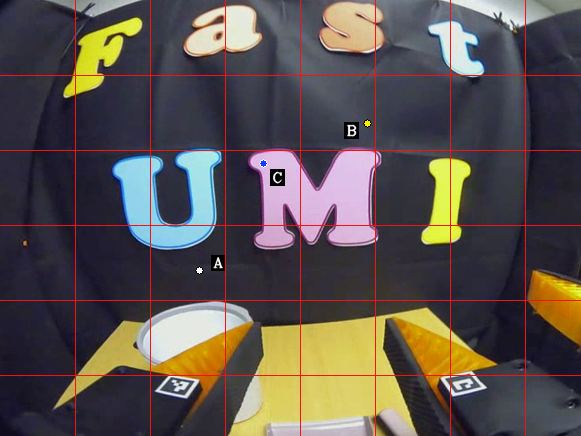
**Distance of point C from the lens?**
About 52.6 cm from the camera.

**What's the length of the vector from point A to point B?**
About 51.8 cm.

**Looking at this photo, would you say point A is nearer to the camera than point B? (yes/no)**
no

